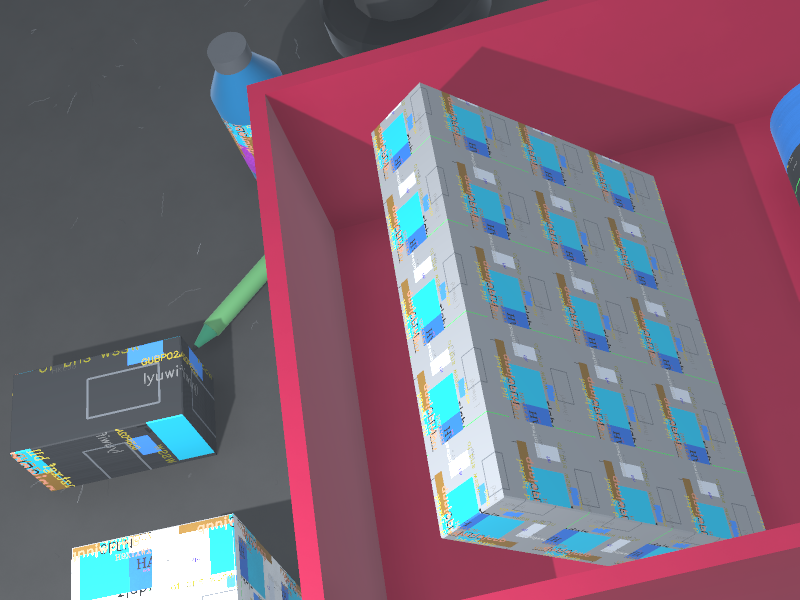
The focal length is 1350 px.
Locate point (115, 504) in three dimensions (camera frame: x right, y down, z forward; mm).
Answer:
(-204, 147, 968)

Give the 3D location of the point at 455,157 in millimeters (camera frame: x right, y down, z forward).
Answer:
(34, -87, 821)

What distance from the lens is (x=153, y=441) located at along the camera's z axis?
37.02 inches

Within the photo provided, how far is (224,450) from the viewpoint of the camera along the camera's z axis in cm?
97.0

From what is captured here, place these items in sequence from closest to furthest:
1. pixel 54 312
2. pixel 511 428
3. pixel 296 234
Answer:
pixel 511 428 < pixel 296 234 < pixel 54 312

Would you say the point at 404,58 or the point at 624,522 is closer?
the point at 624,522

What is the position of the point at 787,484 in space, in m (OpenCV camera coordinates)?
(0.246, 0.117, 0.854)

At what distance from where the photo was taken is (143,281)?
1.067 m

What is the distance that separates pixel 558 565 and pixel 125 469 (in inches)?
12.66

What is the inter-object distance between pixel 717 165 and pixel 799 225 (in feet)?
0.259

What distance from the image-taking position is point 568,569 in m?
0.860

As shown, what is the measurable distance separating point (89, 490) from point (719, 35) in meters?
0.550

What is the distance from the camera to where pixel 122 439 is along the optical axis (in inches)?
36.72

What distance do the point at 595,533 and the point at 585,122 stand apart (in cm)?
35.0

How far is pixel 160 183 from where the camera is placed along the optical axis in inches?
43.94

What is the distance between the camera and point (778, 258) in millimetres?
939

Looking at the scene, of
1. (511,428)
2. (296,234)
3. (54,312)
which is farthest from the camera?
(54,312)

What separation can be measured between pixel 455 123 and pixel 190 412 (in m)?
0.275

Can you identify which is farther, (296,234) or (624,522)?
(296,234)

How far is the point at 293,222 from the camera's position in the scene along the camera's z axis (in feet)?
2.921

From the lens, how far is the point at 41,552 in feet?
3.158

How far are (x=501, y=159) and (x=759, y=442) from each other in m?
0.249
